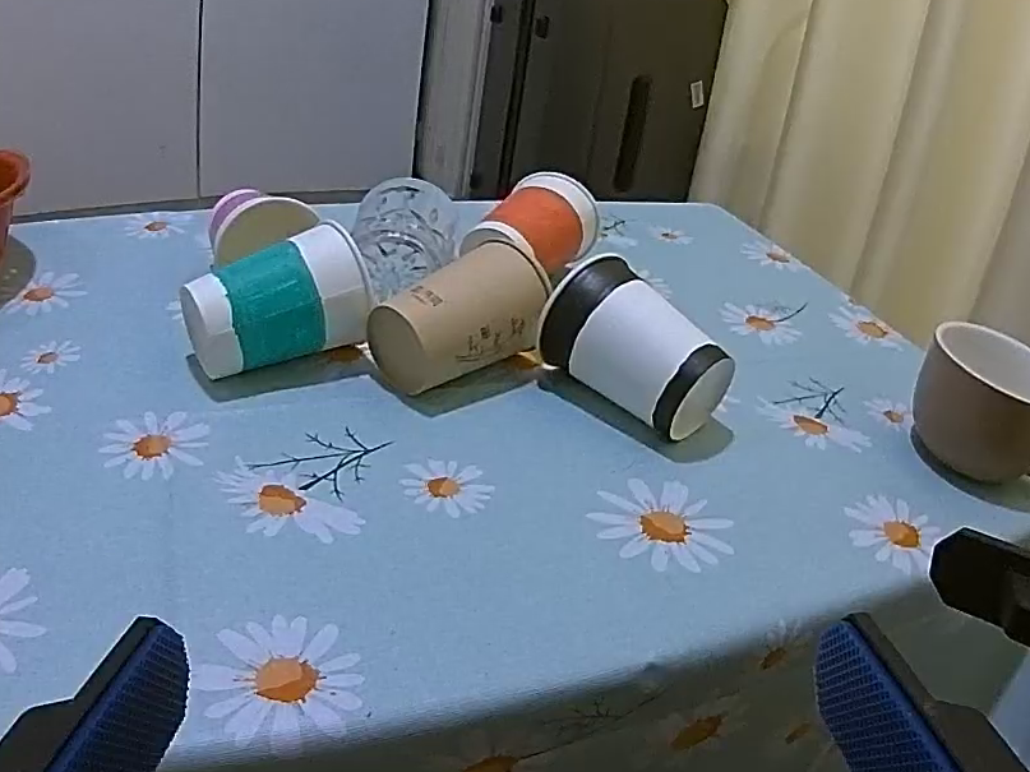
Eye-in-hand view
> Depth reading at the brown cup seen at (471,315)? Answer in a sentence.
In camera coordinates, the brown cup seen at (471,315) has a depth of 0.407 m.
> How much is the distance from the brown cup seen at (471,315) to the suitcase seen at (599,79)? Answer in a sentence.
Measured in 3D, the distance from the brown cup seen at (471,315) to the suitcase seen at (599,79) is 1.046 m.
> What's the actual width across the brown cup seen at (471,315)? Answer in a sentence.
A gripper closing on the brown cup seen at (471,315) needs an opening of about 0.057 m.
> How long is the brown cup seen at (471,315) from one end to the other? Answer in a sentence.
The actual length of the brown cup seen at (471,315) is close to 0.104 m.
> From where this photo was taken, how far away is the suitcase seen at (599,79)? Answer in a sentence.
Seen from the camera, the suitcase seen at (599,79) lies at a depth of 1.294 m.
